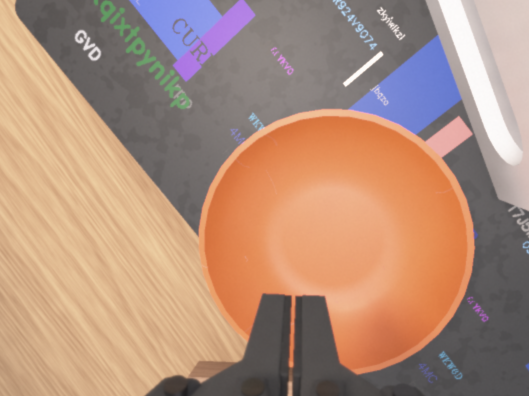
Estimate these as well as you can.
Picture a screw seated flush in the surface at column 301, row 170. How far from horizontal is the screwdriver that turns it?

64°.

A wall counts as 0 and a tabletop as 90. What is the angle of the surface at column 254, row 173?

45°.

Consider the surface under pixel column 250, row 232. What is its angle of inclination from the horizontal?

35°.

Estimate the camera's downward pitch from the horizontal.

75°.

